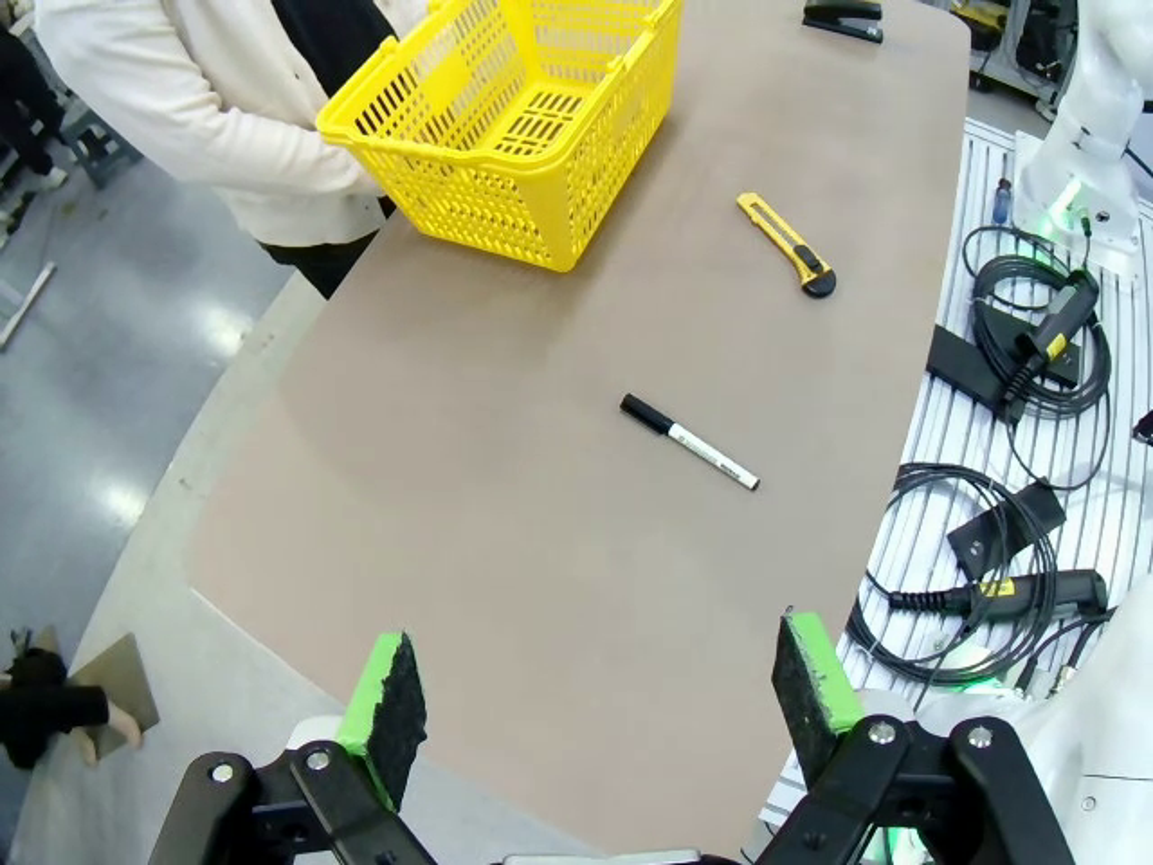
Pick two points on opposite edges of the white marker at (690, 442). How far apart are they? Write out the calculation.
Real size ≈ 13.5 cm
Opposite edges: (624, 400), (757, 486)
Size in the image = √((757 − 624)² + (486 − 400)²) = 158 px
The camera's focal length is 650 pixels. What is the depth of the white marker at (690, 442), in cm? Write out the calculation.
Depth = focal length × real size / size in the image = 650 × 13.5 / 158 = 55.5 cm
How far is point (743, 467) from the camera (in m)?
0.533
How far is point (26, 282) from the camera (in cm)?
234.0
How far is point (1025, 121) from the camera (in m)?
1.748
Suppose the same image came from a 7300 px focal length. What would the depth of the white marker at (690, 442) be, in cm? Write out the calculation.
Depth = focal length × real size / size in the image = 7300 × 13.5 / 158 = 623.7 cm
